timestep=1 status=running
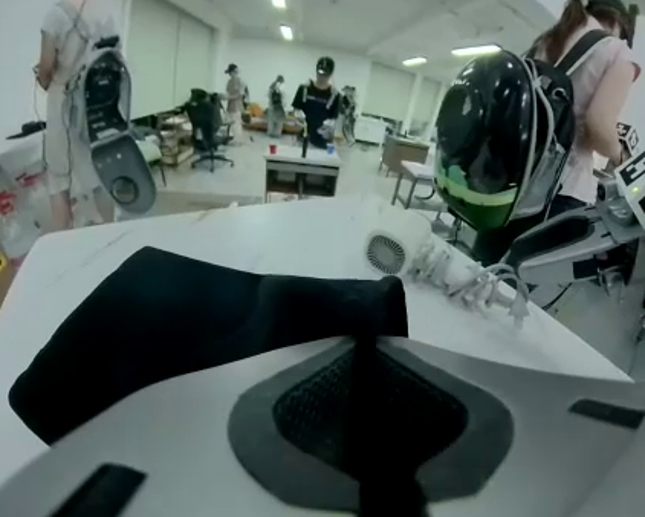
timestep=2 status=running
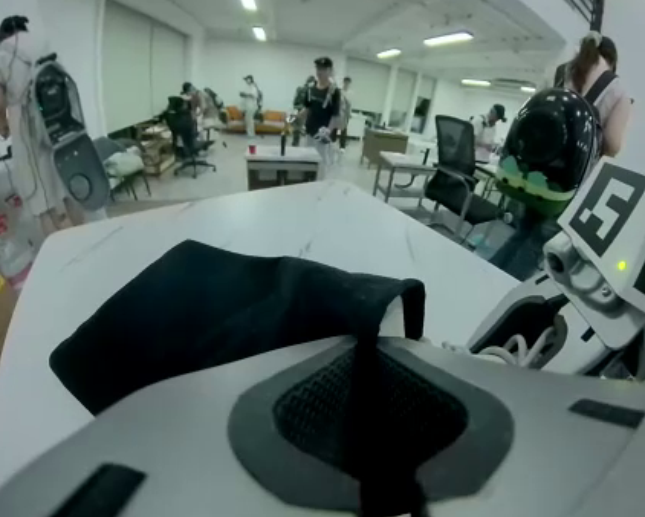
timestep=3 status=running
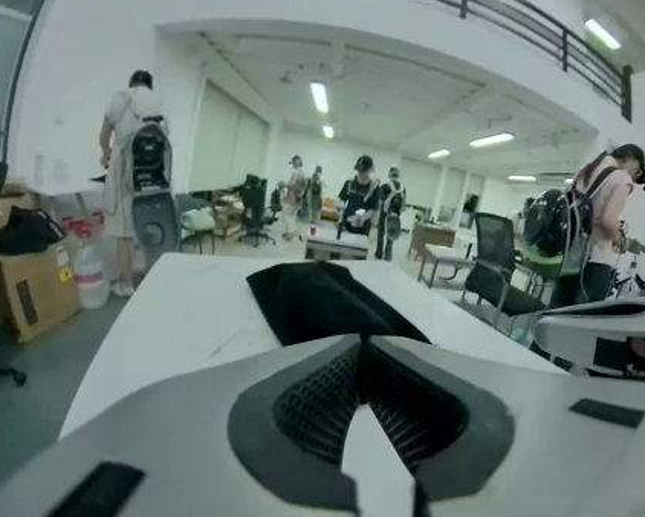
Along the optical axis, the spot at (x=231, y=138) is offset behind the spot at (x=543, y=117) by 2.10 meters.
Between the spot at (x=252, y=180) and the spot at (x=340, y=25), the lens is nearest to the spot at (x=340, y=25).
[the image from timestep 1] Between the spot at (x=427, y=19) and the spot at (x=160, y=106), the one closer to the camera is the spot at (x=427, y=19).
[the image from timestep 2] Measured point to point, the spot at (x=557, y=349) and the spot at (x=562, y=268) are 0.06 meters apart.
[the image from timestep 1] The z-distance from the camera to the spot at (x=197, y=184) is 2.71 meters.
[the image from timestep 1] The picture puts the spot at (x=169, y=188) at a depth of 2.50 meters.
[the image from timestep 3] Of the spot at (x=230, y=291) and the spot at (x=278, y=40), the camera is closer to the spot at (x=230, y=291).
